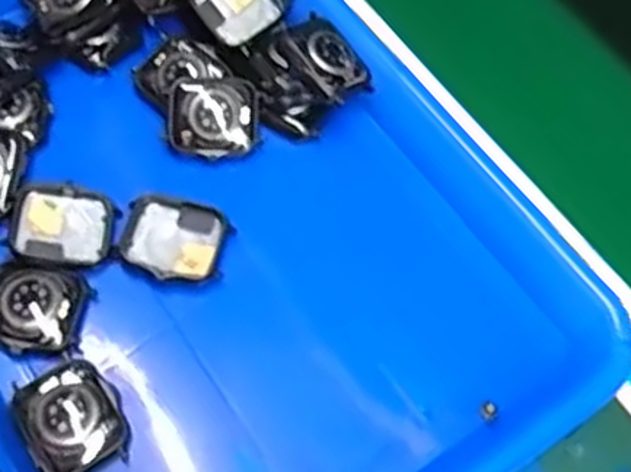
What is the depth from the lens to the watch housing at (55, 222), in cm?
40.3
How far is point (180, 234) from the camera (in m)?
0.400
